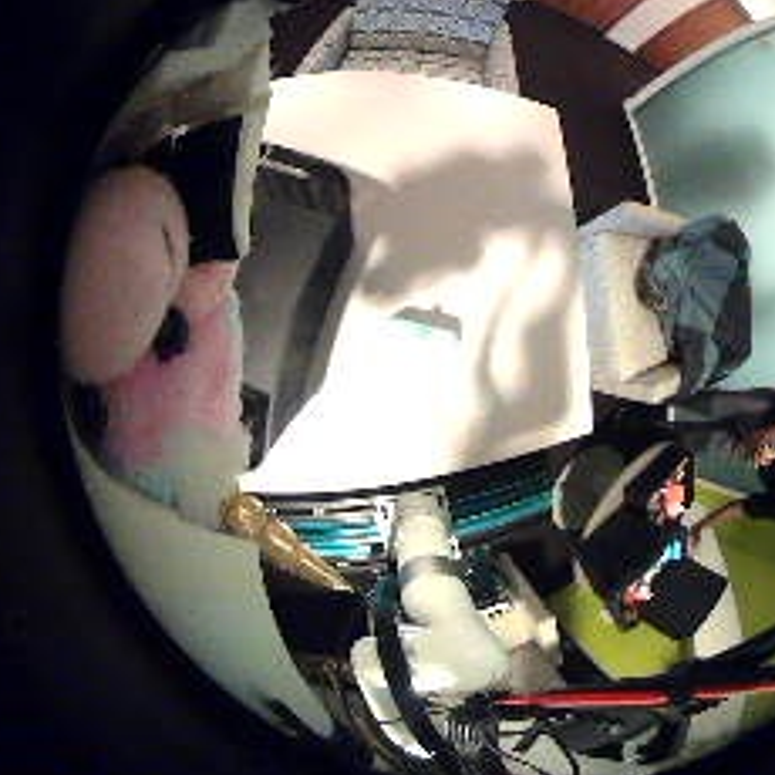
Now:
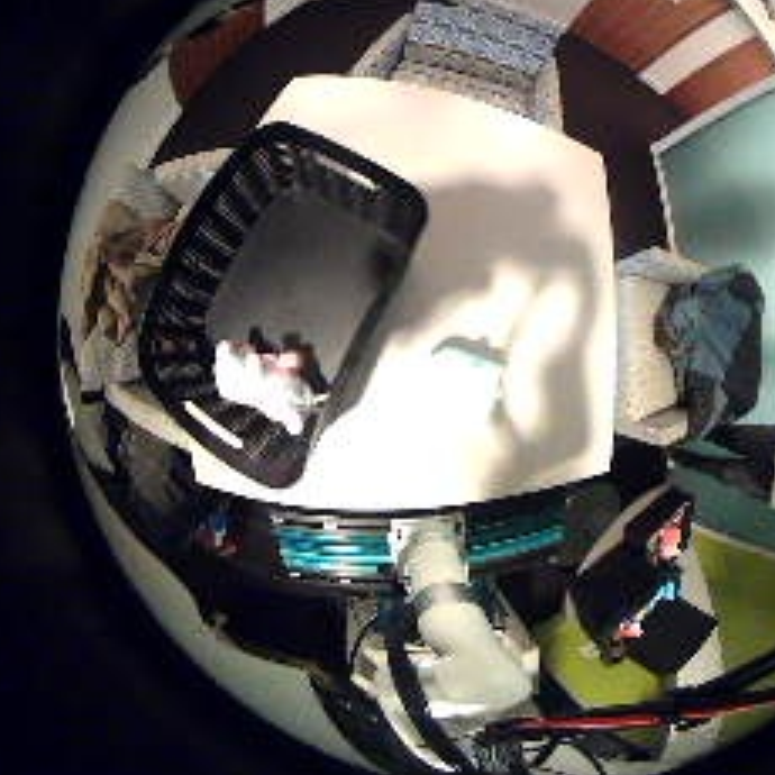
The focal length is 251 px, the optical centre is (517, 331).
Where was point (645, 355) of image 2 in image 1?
[629, 313]
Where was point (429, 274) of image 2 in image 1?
[375, 251]
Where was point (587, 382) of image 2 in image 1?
[556, 342]
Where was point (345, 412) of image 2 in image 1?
[315, 390]
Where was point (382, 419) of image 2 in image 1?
[347, 399]
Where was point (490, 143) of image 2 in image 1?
[431, 113]
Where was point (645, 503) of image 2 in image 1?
[645, 462]
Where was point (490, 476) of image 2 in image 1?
[462, 446]
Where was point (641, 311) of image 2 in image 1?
[621, 268]
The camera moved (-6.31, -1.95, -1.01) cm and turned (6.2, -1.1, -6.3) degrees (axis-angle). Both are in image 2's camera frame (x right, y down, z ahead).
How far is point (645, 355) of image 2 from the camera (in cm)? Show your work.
Match in image 1: (629, 313)
Lens distortion: too large to triangulate
Depth by eye: about 103.0 cm
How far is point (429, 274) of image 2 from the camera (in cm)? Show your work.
Match in image 1: (375, 251)
Lens distortion: too large to triangulate
Depth by eye: about 37.9 cm
